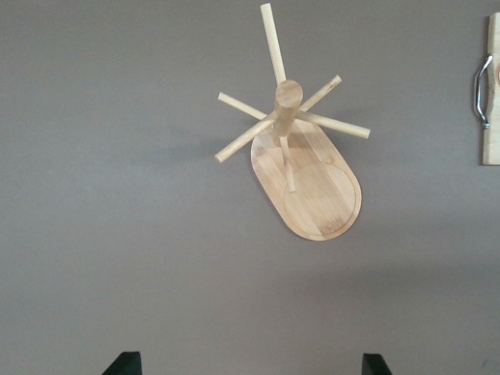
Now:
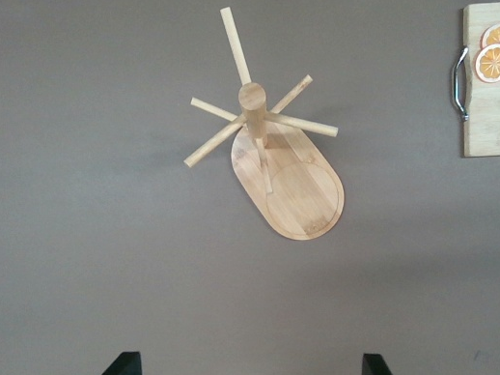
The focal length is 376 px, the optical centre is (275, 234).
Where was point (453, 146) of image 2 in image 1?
[472, 153]
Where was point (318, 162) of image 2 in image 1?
[337, 163]
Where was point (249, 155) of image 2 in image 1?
[269, 152]
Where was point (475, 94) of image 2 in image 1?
[497, 102]
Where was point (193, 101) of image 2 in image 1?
[220, 96]
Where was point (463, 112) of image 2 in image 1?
[484, 120]
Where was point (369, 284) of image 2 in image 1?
[381, 287]
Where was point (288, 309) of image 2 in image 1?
[299, 308]
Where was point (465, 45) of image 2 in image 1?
[490, 53]
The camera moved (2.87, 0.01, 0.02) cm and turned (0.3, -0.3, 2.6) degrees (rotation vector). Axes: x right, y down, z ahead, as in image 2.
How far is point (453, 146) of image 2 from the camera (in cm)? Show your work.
Same point in image 1: (472, 153)
Lens distortion: small
Corrected for the turn = (472, 153) rotated by (-0.3, 0.3, -2.6) degrees = (470, 146)
Disparity in x = 470 - 453 = 17 px
Pixels from centre = 470 - 275 = 195 px
Depth = (focal length · move right - pixels from centre · move ahead) / disparity = (376 · 2.87 - 195 · 0.02) / 17 = (1079.12 - 3.9) / 17 = 1075.22 / 17 = 63.2 cm
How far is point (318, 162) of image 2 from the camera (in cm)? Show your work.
Same point in image 1: (337, 163)
Lens distortion: small
Corrected for the turn = (337, 163) rotated by (-0.3, 0.3, -2.6) degrees = (336, 162)
Disparity in x = 336 - 318 = 18 px
Pixels from centre = 336 - 275 = 61 px
Depth = (focal length · move right - pixels from centre · move ahead) / disparity = (376 · 2.87 - 61 · 0.02) / 18 = (1079.12 - 1.22) / 18 = 1077.9 / 18 = 59.9 cm
